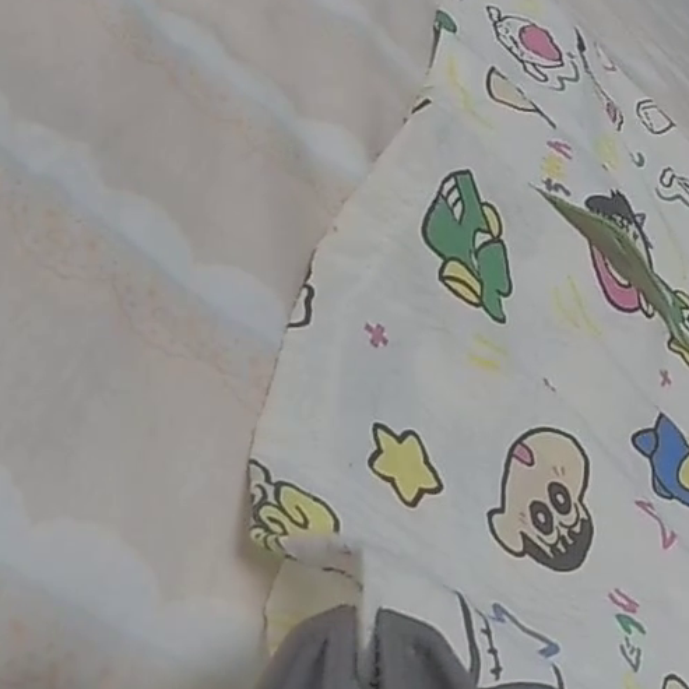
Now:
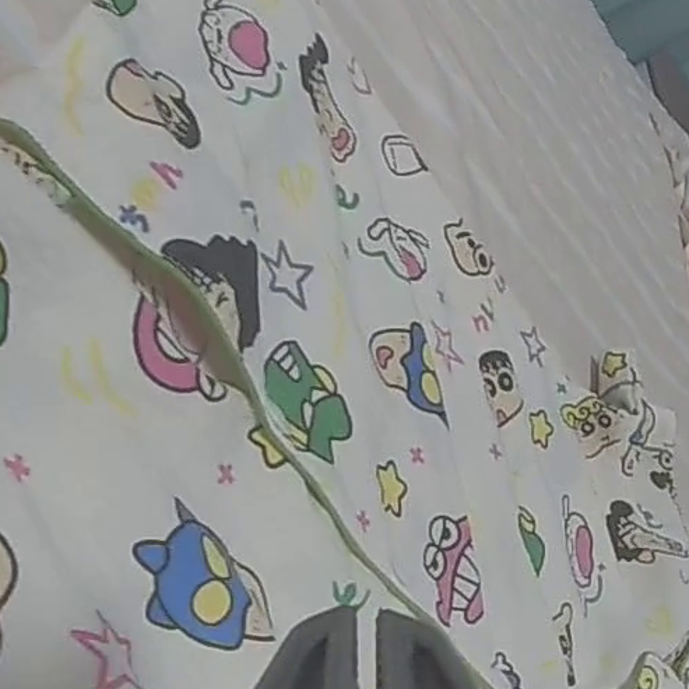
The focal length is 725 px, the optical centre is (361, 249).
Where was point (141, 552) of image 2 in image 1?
[638, 441]
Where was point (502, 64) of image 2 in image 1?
[667, 28]
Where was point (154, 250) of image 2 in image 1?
[581, 206]
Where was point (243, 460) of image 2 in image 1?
[672, 365]
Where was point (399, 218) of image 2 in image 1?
[673, 167]
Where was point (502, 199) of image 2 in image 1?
out of view
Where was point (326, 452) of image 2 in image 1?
out of view
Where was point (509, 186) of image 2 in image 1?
out of view
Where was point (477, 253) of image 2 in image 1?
out of view
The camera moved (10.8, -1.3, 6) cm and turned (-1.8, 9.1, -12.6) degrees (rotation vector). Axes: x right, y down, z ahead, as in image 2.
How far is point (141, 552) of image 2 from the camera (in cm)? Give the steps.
Match in image 1: (638, 441)
Lens distortion: too large to triangulate
Depth ≈ 19.7 cm
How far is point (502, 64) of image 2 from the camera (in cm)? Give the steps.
Match in image 1: (667, 28)
Lens distortion: too large to triangulate
Depth ≈ 63.8 cm
